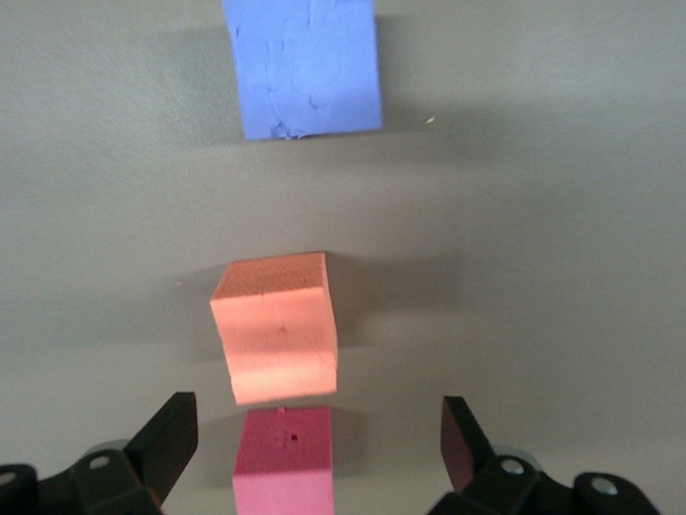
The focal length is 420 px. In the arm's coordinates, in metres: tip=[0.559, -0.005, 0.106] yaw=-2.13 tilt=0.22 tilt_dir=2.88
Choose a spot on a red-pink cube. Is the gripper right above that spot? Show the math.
Red-pink cube: pixel (284, 461)
Where the gripper would land: (319, 346)
Gap right in the image: about -0.025 m
Gap up in the image: about -0.086 m
Image right, in the arm's axes = (cos(yaw), sin(yaw)) = (cos(-2.13), sin(-2.13)) = (-0.531, -0.848)
Image up, in the arm's axes = (-sin(yaw), cos(yaw)) = (0.848, -0.531)
Move = gap right * image right + gap up * image up = -0.025 * (-0.531, -0.848) + (-0.086) * (0.848, -0.531) = (-0.060, 0.067) m
New position = tip + move = (0.559, -0.005) + (-0.060, 0.067) = (0.499, 0.062) m
Distance to move = sqrt((-0.060)^2 + 0.067^2) = 0.090 m
Lined up (within 0.02 m)? 0.090 >= 0.02, so no
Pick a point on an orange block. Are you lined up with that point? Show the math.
Orange block: pixel (278, 322)
Where the gripper would land: (319, 346)
Gap right in the image: about -0.021 m
Gap up in the image: about 0.015 m
Image right, in the arm's axes = (cos(yaw), sin(yaw)) = (cos(-2.13), sin(-2.13)) = (-0.531, -0.848)
Image up, in the arm's axes = (-sin(yaw), cos(yaw)) = (0.848, -0.531)
Move = gap right * image right + gap up * image up = -0.021 * (-0.531, -0.848) + 0.015 * (0.848, -0.531) = (0.024, 0.010) m
New position = tip + move = (0.559, -0.005) + (0.024, 0.010) = (0.583, 0.005) m
Distance to move = sqrt(0.024^2 + 0.010^2) = 0.026 m
Lined up (within 0.02 m)? 0.026 >= 0.02, so no
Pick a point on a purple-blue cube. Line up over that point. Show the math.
Purple-blue cube: pixel (303, 67)
Where the gripper would land: (319, 346)
Gap right in the image: about -0.002 m
Gap up in the image: about 0.135 m
Image right, in the arm's axes = (cos(yaw), sin(yaw)) = (cos(-2.13), sin(-2.13)) = (-0.531, -0.848)
Image up, in the arm's axes = (-sin(yaw), cos(yaw)) = (0.848, -0.531)
Move = gap right * image right + gap up * image up = -0.002 * (-0.531, -0.848) + 0.135 * (0.848, -0.531) = (0.116, -0.070) m
New position = tip + move = (0.559, -0.005) + (0.116, -0.070) = (0.675, -0.075) m
Distance to move = sqrt(0.116^2 + (-0.070)^2) = 0.135 m
Already lined up (within 0.02 m)? 0.135 >= 0.02, so no
